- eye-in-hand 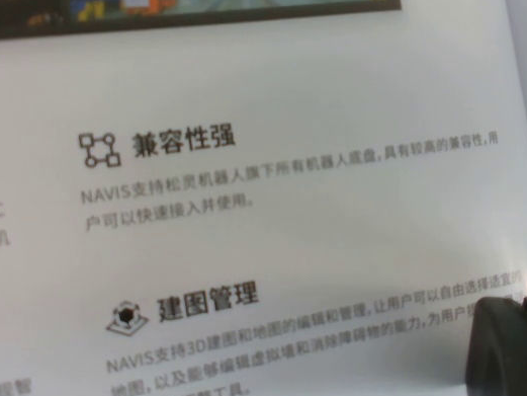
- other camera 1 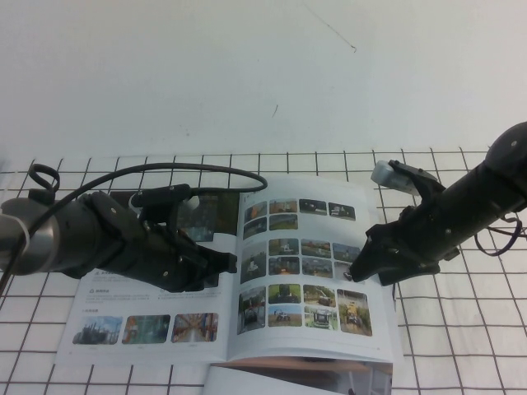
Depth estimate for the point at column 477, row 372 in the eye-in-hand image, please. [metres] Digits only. 0.107
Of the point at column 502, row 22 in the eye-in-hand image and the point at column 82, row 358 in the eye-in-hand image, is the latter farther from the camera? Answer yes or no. No.
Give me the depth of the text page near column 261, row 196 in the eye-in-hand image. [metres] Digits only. 0.108
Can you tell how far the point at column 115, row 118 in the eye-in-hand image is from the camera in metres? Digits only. 0.102
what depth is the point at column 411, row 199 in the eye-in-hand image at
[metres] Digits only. 0.116
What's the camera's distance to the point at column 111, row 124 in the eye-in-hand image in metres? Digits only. 0.102
